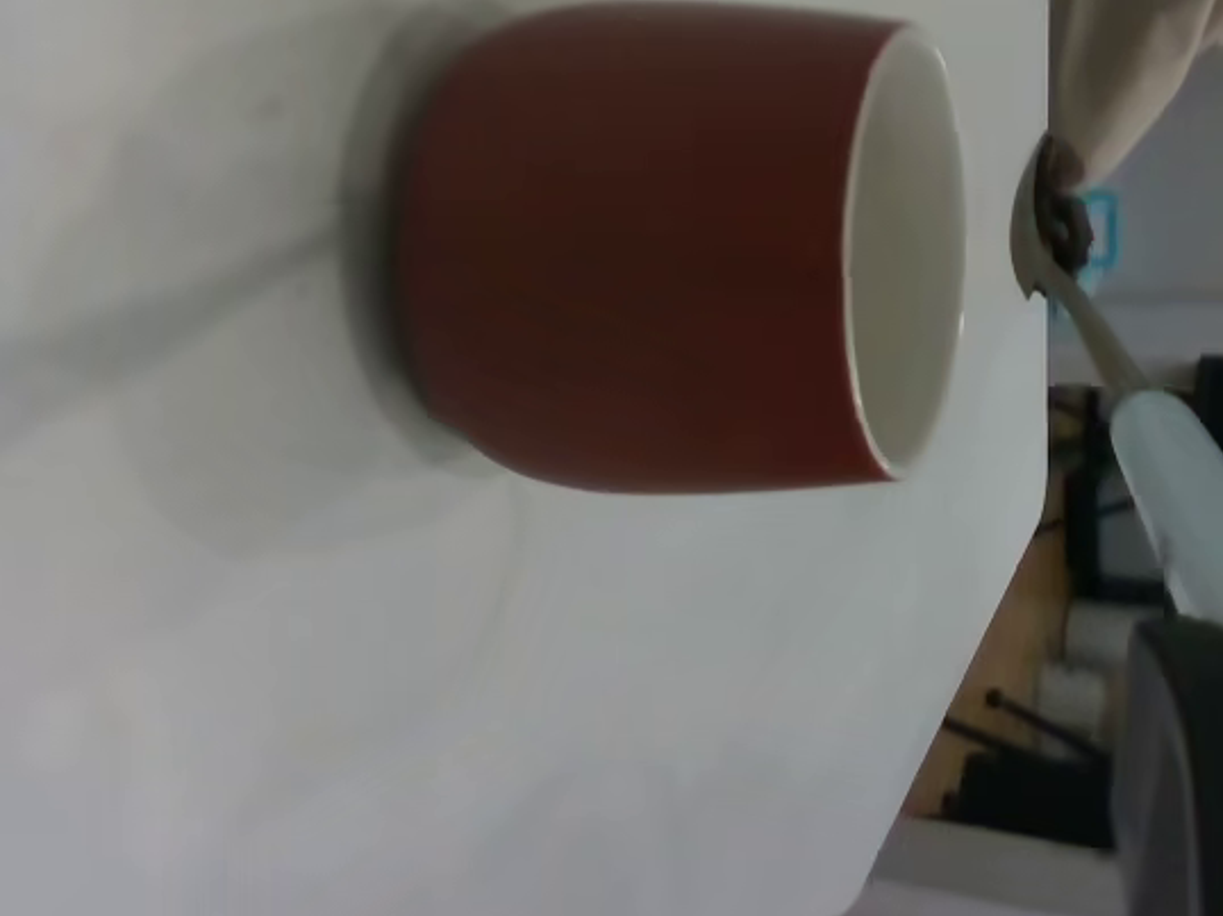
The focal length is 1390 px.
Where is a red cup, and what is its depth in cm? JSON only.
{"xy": [678, 251], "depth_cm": 22.0}
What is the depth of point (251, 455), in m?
0.224
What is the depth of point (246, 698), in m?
0.227
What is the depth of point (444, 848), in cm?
28.1
